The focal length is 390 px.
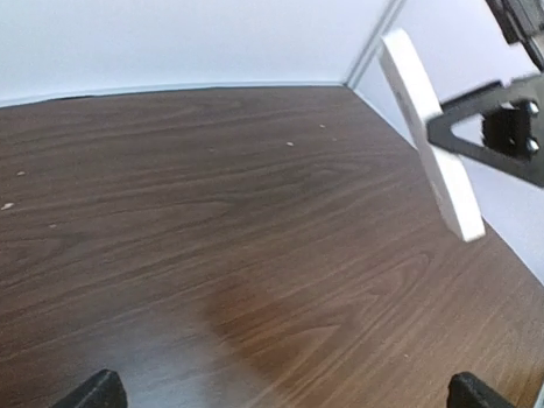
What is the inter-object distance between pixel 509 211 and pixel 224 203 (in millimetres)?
609

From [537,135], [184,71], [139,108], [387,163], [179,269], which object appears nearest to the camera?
[537,135]

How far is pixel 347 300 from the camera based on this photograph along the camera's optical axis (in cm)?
43.0

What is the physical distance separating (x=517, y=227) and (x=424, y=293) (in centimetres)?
39.1

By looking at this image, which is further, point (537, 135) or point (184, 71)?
point (184, 71)

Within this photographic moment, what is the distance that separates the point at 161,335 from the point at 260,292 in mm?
115

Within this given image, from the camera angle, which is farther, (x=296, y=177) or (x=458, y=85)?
(x=458, y=85)

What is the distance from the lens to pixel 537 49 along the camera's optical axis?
0.665 feet

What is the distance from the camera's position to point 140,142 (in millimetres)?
478

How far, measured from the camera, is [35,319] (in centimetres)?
28.0

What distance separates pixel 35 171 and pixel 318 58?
0.628m

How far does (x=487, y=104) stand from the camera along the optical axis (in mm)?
192

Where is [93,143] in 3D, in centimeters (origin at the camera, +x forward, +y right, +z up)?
(44.3, -21.9, 7.3)

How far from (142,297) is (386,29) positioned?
2.590 ft

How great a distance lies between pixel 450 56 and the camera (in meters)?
0.738

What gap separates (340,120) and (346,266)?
0.359 meters

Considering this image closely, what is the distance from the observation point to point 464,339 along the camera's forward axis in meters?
0.452

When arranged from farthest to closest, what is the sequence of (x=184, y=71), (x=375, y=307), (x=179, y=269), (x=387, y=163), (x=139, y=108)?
(x=387, y=163), (x=184, y=71), (x=139, y=108), (x=375, y=307), (x=179, y=269)

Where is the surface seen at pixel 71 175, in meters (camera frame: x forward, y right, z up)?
(0.398, -0.223, 0.031)

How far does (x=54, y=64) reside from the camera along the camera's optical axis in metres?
0.462

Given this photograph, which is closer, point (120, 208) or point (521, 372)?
point (120, 208)

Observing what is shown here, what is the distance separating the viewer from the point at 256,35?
656mm

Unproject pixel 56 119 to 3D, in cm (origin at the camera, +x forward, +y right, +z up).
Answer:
(44.8, -27.9, 10.8)
